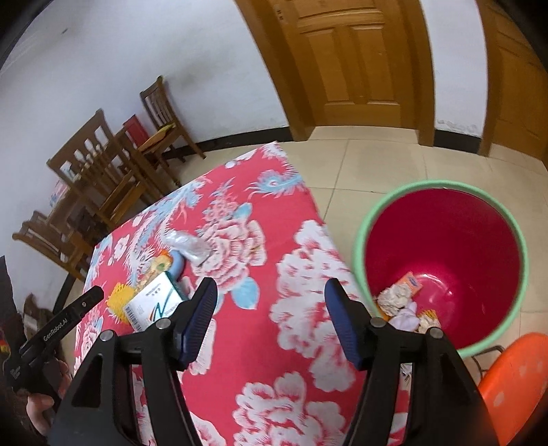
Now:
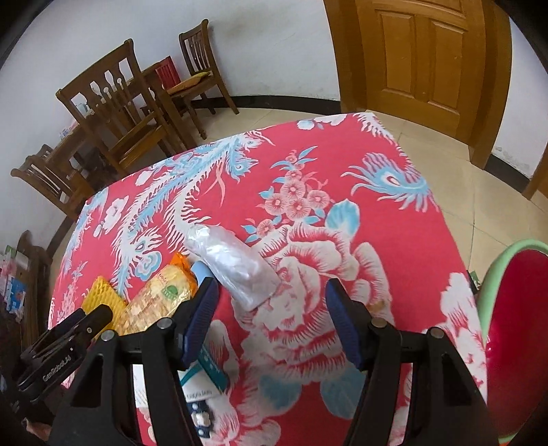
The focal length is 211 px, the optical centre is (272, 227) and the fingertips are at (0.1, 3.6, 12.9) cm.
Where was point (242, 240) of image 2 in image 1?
[195, 235]
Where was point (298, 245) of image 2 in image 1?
[220, 231]
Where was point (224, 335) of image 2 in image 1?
[189, 282]
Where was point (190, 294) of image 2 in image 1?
[170, 264]
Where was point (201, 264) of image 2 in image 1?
[174, 251]
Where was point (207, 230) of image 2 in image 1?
[175, 232]
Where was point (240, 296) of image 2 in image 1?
[194, 259]
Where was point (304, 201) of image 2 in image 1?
[224, 209]
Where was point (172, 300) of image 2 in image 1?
[161, 269]
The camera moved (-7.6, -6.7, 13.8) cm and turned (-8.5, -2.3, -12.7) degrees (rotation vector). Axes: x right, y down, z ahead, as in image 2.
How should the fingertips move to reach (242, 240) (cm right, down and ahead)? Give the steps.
Same point in image 1: (195, 235)
Lens distortion: small
With the camera's turn undone = (195, 235) rotated by (8.5, 2.3, 12.7) degrees = (207, 188)
Parallax in y = 188 - 240 = -52 px
Pixels from centre = 188 - 227 = -39 px
Depth = (focal length × move down - pixels from centre × move ahead) / parallax = (211 × (-6.7) - (-39) × 13.8) / (-52) = (-1413.7 - (-538.2)) / (-52) = -875.5 / (-52) = 16.8 cm
Right of the camera = (x - centre x) × depth / focal length = (242 - 272) × 16.8 / 211 = -2.4 cm
Down from the camera = (y - centre y) × depth / focal length = (240 - 227) × 16.8 / 211 = 1.0 cm
From the fingertips = (right, down, depth) - fingertips = (-2.4, 1.0, 16.8) - (0.1, 3.6, 12.9) = (-2.5, -2.6, 3.9) cm
Between the fingers? no
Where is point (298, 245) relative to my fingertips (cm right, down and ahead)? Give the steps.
Same point in image 1: (220, 231)
Lens distortion: small
With the camera's turn undone = (220, 231) rotated by (8.5, 2.3, 12.7) degrees = (232, 189)
Parallax in x = 232 - 298 = -66 px
Pixels from centre = 232 - 272 = -40 px
Depth = (focal length × move right - pixels from centre × move ahead) / parallax = (211 × (-7.6) - (-40) × 13.8) / (-66) = (-1603.6 - (-552)) / (-66) = -1051.6 / (-66) = 15.9 cm
Right of the camera = (x - centre x) × depth / focal length = (298 - 272) × 15.9 / 211 = 2.0 cm
Down from the camera = (y - centre y) × depth / focal length = (245 - 227) × 15.9 / 211 = 1.4 cm
From the fingertips = (right, down, depth) - fingertips = (2.0, 1.4, 15.9) - (0.1, 3.6, 12.9) = (1.9, -2.2, 3.0) cm
Between the fingers? no
